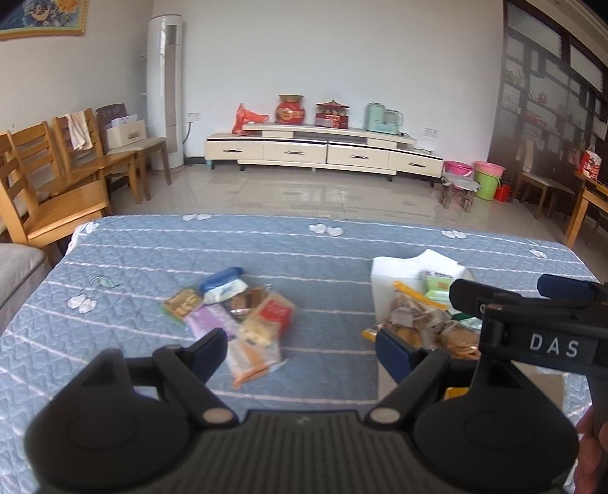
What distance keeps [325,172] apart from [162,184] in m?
1.49

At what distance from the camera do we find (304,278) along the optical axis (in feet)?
1.34

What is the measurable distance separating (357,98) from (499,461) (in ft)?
8.93

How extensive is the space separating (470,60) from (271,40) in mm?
1897

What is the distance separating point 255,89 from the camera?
2.21 m

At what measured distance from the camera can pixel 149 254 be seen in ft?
1.43

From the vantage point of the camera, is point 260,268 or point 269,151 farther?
point 269,151

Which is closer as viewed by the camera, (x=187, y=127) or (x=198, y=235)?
(x=198, y=235)

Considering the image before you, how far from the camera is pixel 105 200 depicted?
81.1 cm

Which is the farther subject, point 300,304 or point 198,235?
point 198,235

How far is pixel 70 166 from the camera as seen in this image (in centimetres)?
129.5

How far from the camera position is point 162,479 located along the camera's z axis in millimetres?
37

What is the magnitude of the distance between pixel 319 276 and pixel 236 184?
2.01m

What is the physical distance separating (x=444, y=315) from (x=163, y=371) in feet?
1.01

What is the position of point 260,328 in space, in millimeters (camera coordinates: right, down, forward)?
(-40, 58, 264)

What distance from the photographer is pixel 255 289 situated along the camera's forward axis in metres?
0.36

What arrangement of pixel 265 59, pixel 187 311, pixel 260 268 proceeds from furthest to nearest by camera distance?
pixel 265 59 > pixel 260 268 > pixel 187 311

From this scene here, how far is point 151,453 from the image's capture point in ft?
0.14

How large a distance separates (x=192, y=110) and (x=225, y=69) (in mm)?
513

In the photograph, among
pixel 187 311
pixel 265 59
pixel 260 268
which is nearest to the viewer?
pixel 187 311

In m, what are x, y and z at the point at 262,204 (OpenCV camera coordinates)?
(-0.282, -0.429, 1.914)

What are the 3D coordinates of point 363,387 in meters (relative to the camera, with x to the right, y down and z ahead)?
(0.060, 0.120, 0.263)

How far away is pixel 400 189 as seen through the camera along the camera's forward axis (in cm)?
233.8
